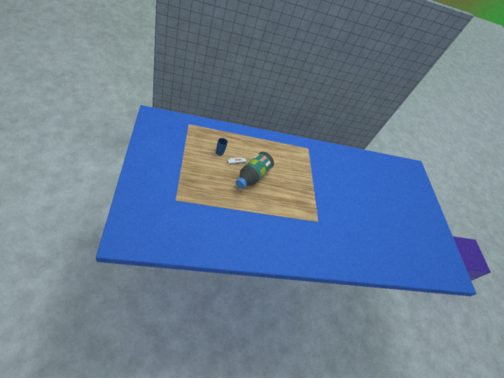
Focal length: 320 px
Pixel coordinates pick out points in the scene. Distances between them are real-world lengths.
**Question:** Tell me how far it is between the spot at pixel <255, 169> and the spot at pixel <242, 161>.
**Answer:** 3.4in

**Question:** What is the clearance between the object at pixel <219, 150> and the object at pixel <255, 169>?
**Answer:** 3.3in

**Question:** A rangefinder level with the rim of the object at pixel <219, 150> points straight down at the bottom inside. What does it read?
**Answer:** 1.8in

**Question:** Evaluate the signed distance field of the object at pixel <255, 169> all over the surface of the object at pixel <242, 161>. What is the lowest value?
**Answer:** 0.7in

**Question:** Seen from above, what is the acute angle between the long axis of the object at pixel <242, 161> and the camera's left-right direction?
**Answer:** 19°

